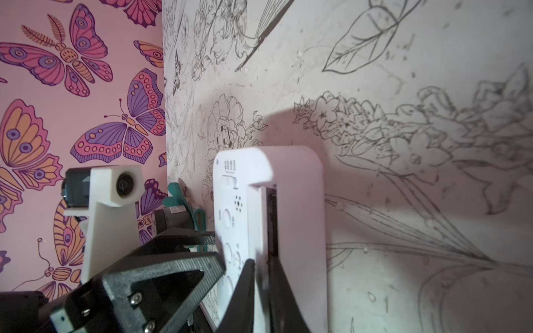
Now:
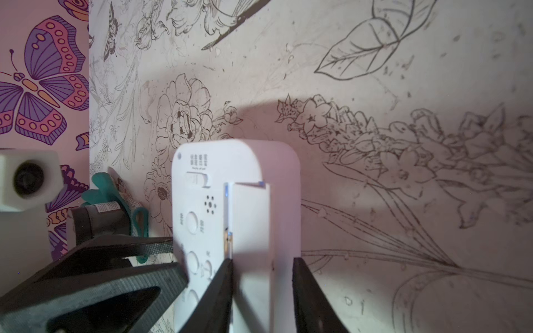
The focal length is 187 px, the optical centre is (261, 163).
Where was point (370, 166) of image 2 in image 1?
[381, 153]
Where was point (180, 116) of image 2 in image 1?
[222, 129]
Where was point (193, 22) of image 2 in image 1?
[228, 50]
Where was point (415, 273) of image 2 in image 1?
[439, 268]
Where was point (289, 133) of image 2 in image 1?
[305, 131]
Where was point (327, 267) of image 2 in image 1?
[348, 261]
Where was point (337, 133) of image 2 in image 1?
[347, 125]
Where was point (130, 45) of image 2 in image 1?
[188, 79]
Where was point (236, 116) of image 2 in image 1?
[262, 123]
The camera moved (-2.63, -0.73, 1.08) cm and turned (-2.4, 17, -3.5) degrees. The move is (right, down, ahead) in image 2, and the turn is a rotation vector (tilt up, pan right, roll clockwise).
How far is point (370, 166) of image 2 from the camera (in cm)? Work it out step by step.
Same point in image 1: (381, 153)
Lens distortion: small
With the camera's turn undone = (381, 153) rotated by (2.4, -17, 3.5) degrees = (314, 152)
Disparity in x = 314 − 370 = -56 px
Pixels from centre = 314 − 261 = 53 px
Depth = (focal length × move right − pixels from centre × move ahead) / disparity = (187 × (-2.63) − 53 × 1.08) / (-56) = (-491.81 − 57.24) / (-56) = -549.05 / (-56) = 9.8 cm
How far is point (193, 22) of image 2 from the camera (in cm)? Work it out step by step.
Same point in image 1: (228, 50)
Lens distortion: small, but non-square pixels can throw off triangulation
Depth ≈ 18.4 cm
